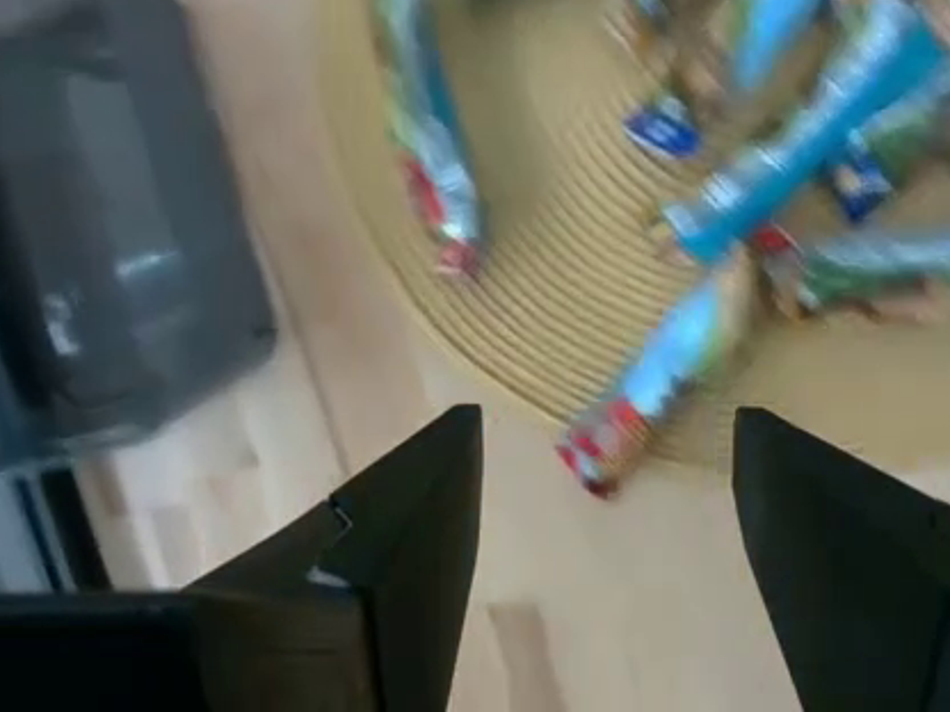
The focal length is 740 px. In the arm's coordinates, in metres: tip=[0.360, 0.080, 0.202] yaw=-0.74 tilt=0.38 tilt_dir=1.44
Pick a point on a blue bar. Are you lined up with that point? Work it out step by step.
Blue bar: pixel (661, 368)
Where the gripper would land: (673, 341)
Offset right in the image ≈ -0.005 m
Offset up in the image ≈ -0.010 m
Image right, in the arm's axes = (cos(yaw), sin(yaw)) = (cos(-0.74), sin(-0.74)) = (0.738, -0.674)
Image up, in the arm's axes = (-sin(yaw), cos(yaw)) = (0.674, 0.738)
Move = offset right × image right + offset up × image up = -0.005 × (0.738, -0.674) + (-0.010) × (0.674, 0.738) = (-0.010, -0.004) m
Target = tip + move = (0.360, 0.080) + (-0.010, -0.004) = (0.350, 0.076) m
Distance to move = √((-0.010)² + (-0.004)²) = 0.011 m
Lined up (within 0.02 m)? 0.011 < 0.02, so yes
